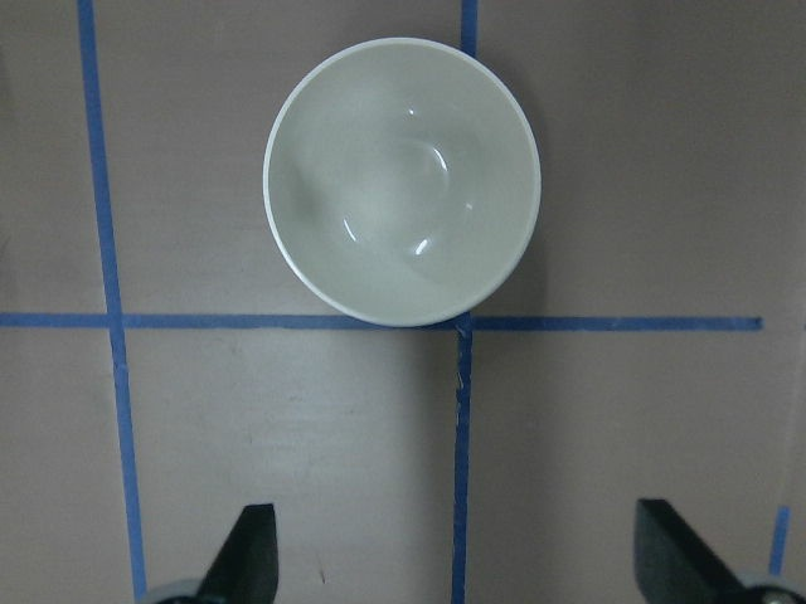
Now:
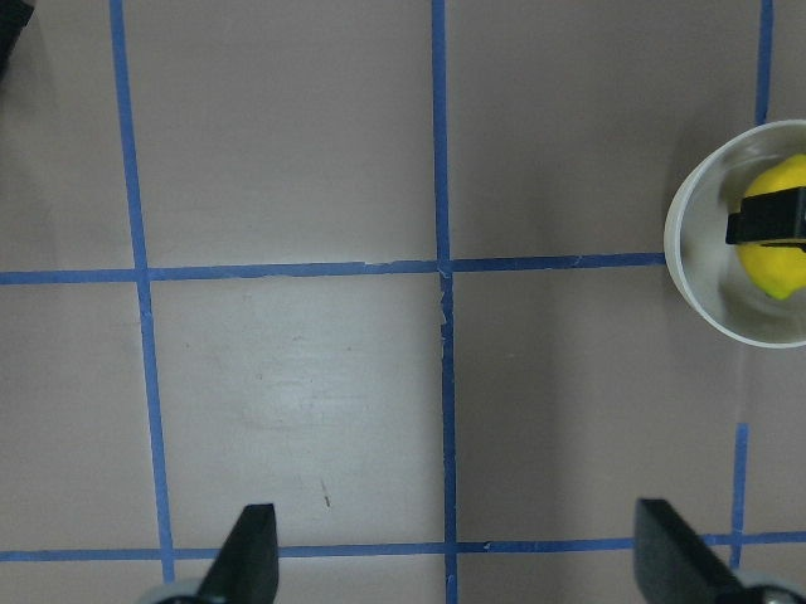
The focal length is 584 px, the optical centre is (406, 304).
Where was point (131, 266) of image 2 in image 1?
[103, 310]
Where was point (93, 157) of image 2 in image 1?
[60, 185]
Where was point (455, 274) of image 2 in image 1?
[475, 333]
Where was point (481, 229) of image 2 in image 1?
[508, 284]
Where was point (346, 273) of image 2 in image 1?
[352, 328]
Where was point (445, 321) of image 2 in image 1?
[461, 385]
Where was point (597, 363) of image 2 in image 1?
[630, 436]
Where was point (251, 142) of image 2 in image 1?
[245, 175]
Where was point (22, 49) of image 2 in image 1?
out of view
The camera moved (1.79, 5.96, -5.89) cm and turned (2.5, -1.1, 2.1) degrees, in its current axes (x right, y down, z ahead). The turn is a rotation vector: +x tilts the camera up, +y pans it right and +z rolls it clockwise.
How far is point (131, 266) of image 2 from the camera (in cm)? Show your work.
In image 1: (103, 310)
Lens distortion: small
Corrected for the turn = (103, 310) rotated by (-2.5, 1.1, -2.1) degrees = (117, 346)
Shift in y = 346 - 266 = 80 px
Pixels from centre = 346 - 304 = 42 px
Depth = (focal length · move down - pixels from centre · move ahead) / shift = (584 · 5.96 - 42 · (-5.89)) / 80 = (3480.64 - (-247.38)) / 80 = 3728.02 / 80 = 46.6 cm
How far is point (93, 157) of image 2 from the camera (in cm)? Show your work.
In image 1: (60, 185)
Lens distortion: small
Corrected for the turn = (60, 185) rotated by (-2.5, 1.1, -2.1) degrees = (74, 225)
Shift in y = 225 - 157 = 68 px
Pixels from centre = 225 - 304 = -79 px
Depth = (focal length · move down - pixels from centre · move ahead) / shift = (584 · 5.96 - (-79) · (-5.89)) / 68 = (3480.64 - 465.31) / 68 = 3015.33 / 68 = 44.3 cm
